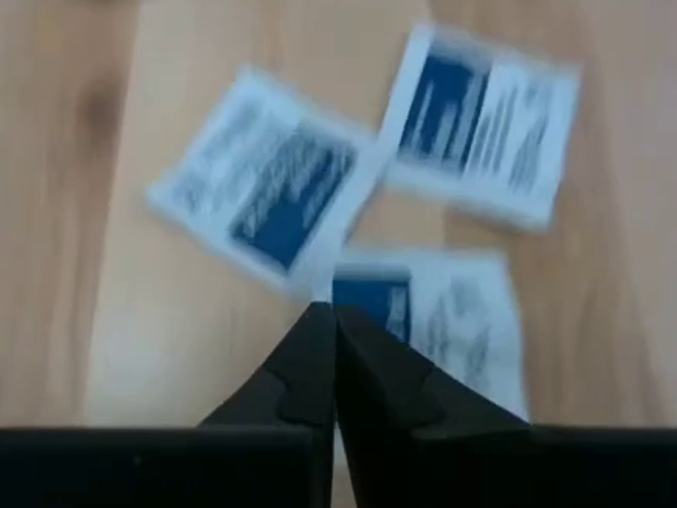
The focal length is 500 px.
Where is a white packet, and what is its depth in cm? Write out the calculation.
Location: (482, 104)
Opposite edges: (391, 100), (565, 152)
Apparent size = sqrt((565 - 391)^2 + (152 - 100)^2) = 182 px
True size: about 4.8 cm
Depth = focal length * true size / apparent size = 500 * 4.8 / 182 = 13.2 cm
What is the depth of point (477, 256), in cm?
12.4
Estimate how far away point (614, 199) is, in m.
0.13
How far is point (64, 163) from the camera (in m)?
0.13
